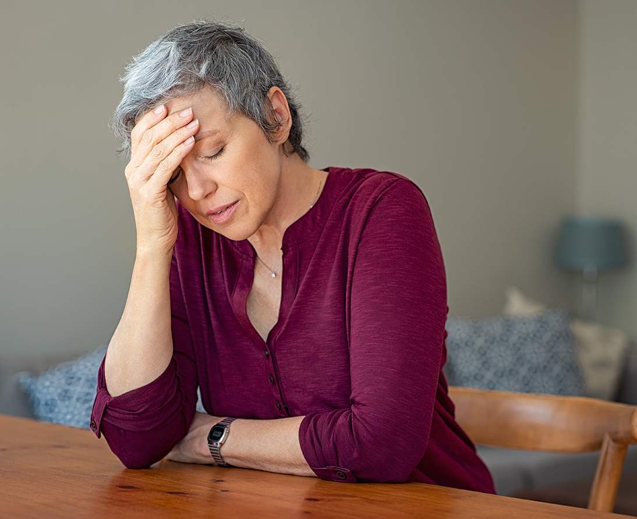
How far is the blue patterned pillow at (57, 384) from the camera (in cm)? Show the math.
Opposite edges: (17, 380), (97, 380)
Actual size: about 24.5 cm
Size in pixels = 97 - 17 = 80 px
Focal length: about 720 px
Depth = focal length * actual size / size in pixels = 720 * 24.5 / 80 = 220.5 cm
